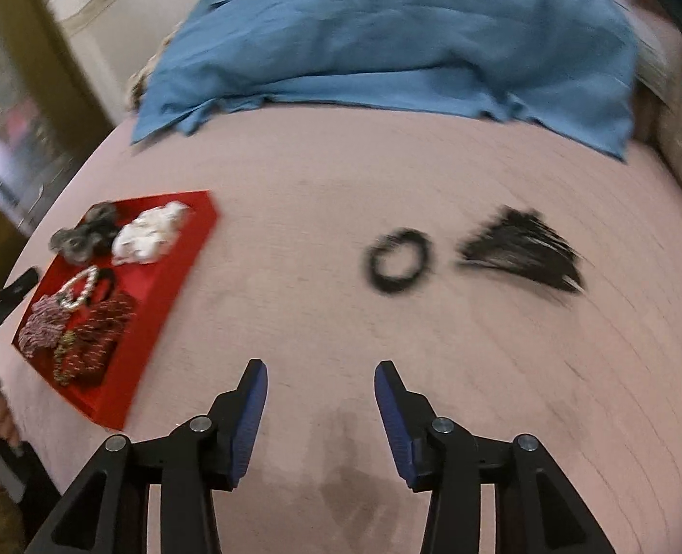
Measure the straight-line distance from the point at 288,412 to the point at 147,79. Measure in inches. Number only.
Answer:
30.4
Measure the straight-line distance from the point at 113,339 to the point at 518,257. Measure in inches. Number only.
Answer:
12.1
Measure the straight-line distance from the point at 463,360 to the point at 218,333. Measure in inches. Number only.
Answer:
7.0
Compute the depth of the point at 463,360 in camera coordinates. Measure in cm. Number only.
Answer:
17.7
